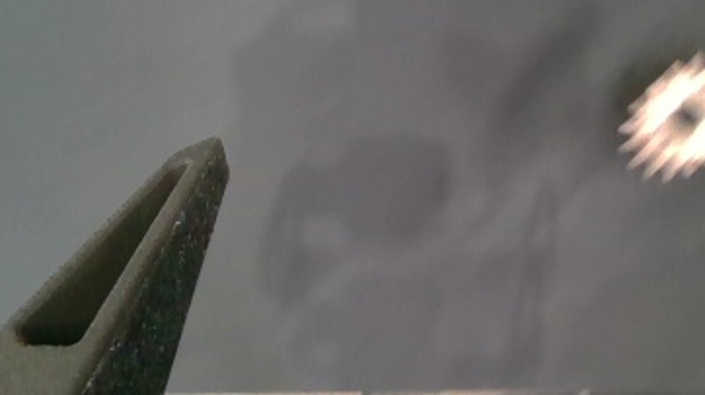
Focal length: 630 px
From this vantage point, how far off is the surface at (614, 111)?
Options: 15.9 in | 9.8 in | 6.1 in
9.8 in
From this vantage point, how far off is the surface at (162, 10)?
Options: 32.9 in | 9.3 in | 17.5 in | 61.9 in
9.3 in
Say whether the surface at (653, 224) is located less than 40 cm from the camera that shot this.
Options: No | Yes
Yes
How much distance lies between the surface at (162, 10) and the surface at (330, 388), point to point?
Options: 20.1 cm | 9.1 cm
20.1 cm
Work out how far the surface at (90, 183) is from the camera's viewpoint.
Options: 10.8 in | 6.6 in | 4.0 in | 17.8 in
10.8 in
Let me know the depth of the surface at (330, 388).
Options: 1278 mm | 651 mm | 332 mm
332 mm
